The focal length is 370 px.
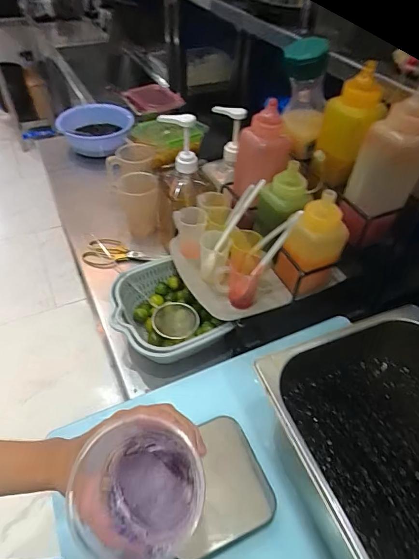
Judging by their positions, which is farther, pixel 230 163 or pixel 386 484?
pixel 230 163

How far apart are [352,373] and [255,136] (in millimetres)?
417

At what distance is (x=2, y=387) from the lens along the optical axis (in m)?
1.497

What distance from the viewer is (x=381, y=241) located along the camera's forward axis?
0.624 m

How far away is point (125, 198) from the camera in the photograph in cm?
92.6

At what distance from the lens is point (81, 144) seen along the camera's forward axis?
3.510 feet

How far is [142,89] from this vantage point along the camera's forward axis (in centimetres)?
116.5

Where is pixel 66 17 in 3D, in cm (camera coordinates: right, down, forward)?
(-81.8, -149.7, 210.2)

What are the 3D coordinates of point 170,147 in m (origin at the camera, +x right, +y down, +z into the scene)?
(-0.108, -0.368, 1.024)

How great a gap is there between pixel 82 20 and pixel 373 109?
2033mm

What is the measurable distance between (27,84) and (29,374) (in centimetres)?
190.0

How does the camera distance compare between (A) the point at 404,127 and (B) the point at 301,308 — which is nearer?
(A) the point at 404,127

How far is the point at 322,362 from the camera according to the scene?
531mm

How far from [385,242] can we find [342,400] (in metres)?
0.287

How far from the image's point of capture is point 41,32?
1815 mm

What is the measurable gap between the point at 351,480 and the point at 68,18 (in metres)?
2.598

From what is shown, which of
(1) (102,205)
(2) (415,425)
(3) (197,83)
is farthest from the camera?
(3) (197,83)

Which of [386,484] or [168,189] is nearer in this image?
[386,484]

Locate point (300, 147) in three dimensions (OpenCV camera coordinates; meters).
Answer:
(0.163, -0.235, 0.656)

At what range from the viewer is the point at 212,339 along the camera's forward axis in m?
0.614

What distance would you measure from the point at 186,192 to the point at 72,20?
6.241ft

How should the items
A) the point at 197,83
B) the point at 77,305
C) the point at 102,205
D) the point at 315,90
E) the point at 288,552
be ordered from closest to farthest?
the point at 288,552, the point at 315,90, the point at 102,205, the point at 197,83, the point at 77,305

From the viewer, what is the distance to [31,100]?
2324mm
